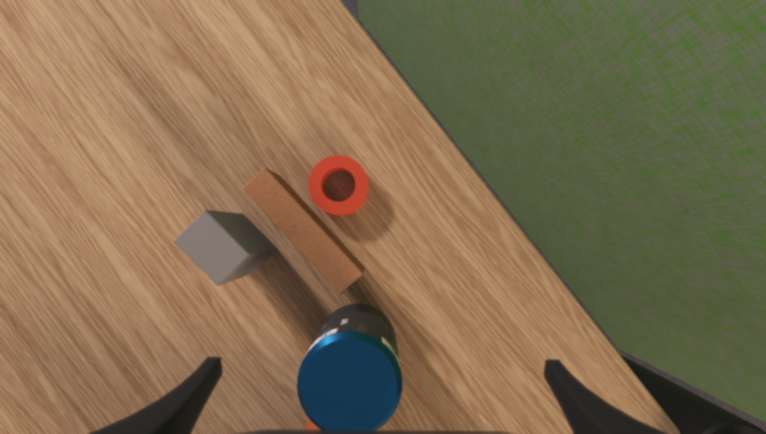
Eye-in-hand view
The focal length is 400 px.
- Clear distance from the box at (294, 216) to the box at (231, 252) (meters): 0.023 metres
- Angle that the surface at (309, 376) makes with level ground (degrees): 0°
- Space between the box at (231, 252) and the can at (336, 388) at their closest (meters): 0.081 metres
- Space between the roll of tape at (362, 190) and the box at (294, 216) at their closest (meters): 0.008 metres
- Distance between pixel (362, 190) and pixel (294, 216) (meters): 0.070 metres
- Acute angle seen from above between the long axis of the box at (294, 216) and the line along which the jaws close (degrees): 47°
